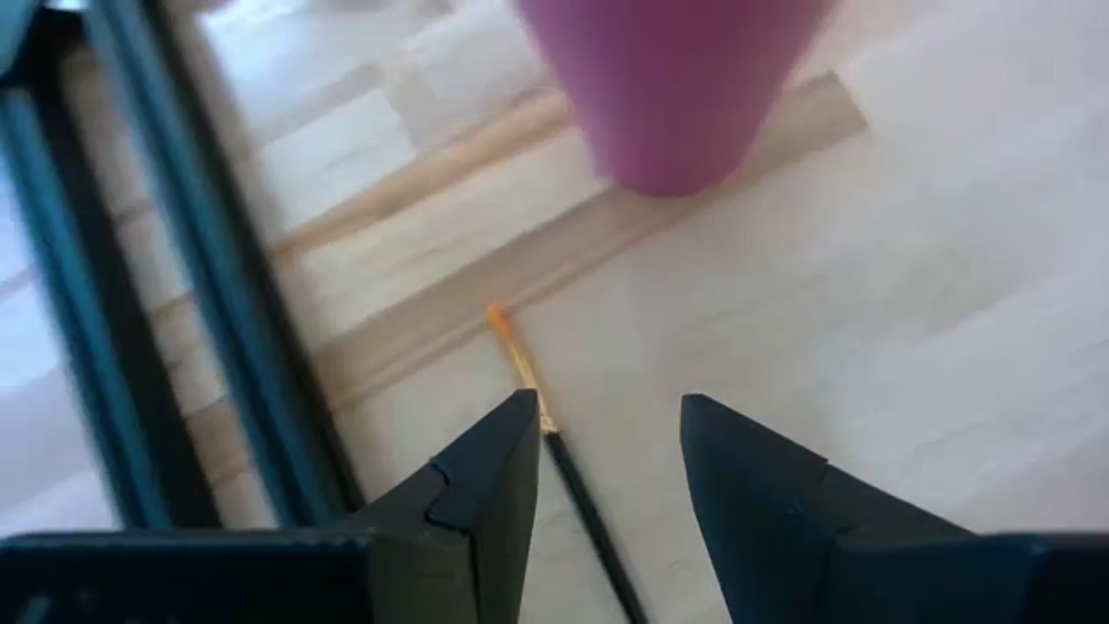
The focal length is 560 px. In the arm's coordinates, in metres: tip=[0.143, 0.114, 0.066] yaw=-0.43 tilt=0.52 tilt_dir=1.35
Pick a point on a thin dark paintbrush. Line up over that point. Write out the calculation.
Thin dark paintbrush: at (551, 439)
Spot straight below the gripper: (619, 413)
Gap right in the image ≈ -0.022 m
Gap up in the image ≈ -0.008 m
Image right, in the arm's axes = (cos(yaw), sin(yaw)) = (cos(-0.43), sin(-0.43)) = (0.909, -0.417)
Image up, in the arm's axes = (-sin(yaw), cos(yaw)) = (0.417, 0.909)
Move = gap right × image right + gap up × image up = -0.022 × (0.909, -0.417) + (-0.008) × (0.417, 0.909) = (-0.023, 0.002) m
Goal = tip + move = (0.143, 0.114) + (-0.023, 0.002) = (0.120, 0.116) m
Length of the move = √((-0.023)² + 0.002²) = 0.023 m
Lined up already (within 0.02 m)? 0.023 ≥ 0.02, so no
